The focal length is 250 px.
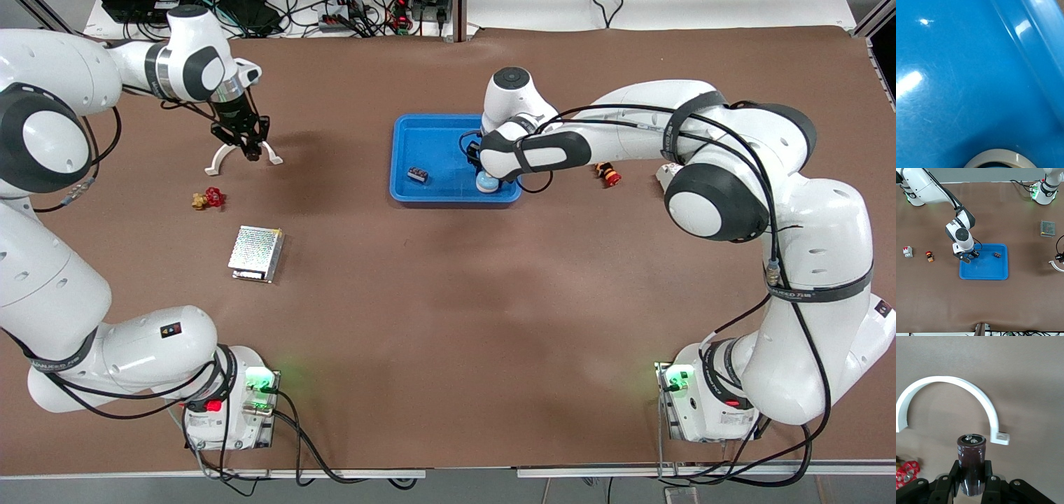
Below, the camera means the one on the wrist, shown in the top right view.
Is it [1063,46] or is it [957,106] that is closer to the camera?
[1063,46]

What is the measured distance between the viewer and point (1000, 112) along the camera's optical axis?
148 mm

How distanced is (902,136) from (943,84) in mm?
42

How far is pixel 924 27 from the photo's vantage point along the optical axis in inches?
5.81

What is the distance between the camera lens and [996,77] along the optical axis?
14.5 centimetres

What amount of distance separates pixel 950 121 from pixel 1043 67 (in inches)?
2.52

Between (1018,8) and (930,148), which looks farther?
(930,148)

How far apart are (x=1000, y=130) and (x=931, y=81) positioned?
1.98 inches

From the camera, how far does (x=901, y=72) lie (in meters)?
0.154

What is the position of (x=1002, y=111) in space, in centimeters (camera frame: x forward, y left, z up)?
(14.8, -1.3, -1.6)

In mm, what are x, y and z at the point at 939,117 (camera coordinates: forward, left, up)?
(154, 24, -20)

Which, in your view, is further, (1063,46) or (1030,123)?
(1030,123)

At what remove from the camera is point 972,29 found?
144 mm

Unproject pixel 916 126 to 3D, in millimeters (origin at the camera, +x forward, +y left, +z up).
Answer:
(157, 38, -26)

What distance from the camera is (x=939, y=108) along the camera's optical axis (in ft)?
0.503

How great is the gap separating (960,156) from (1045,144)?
53 millimetres

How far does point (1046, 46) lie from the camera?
0.124 meters

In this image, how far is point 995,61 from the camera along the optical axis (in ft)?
0.472

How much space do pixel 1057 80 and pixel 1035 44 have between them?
2.3 centimetres

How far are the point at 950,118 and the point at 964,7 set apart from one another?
0.065 meters

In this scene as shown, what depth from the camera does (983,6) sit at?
0.462ft
